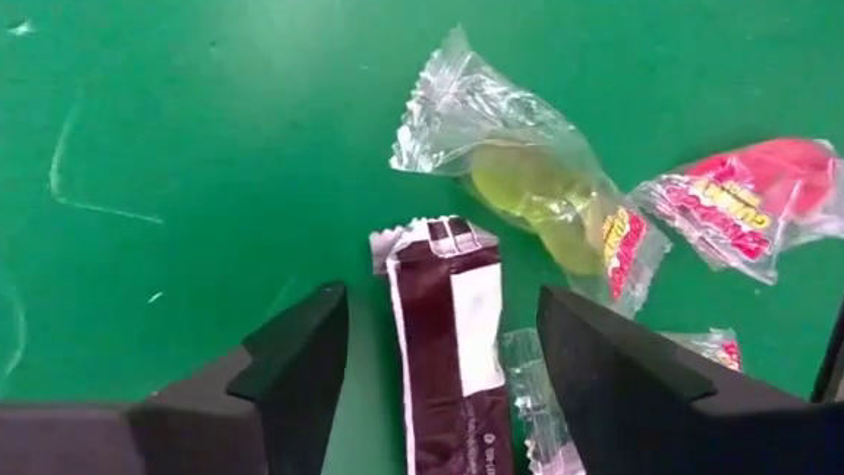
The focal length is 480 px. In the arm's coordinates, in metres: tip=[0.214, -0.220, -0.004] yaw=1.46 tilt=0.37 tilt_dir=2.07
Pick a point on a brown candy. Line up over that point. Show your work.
Brown candy: at (447, 345)
Where the gripper would land: (449, 308)
Error right in the picture ≈ -0.002 m
Error up in the picture ≈ -0.006 m
Picture right, in the arm's axes = (cos(yaw), sin(yaw)) = (cos(1.46), sin(1.46)) = (0.111, 0.994)
Picture up, in the arm's axes = (-sin(yaw), cos(yaw)) = (-0.994, 0.111)
Move = error right × picture right + error up × picture up = -0.002 × (0.111, 0.994) + (-0.006) × (-0.994, 0.111) = (0.006, -0.003) m
New position = tip + move = (0.214, -0.220) + (0.006, -0.003) = (0.220, -0.223) m
Length of the move = √(0.006² + (-0.003)²) = 0.007 m
Lined up already (within 0.02 m)? 0.007 < 0.02, so yes
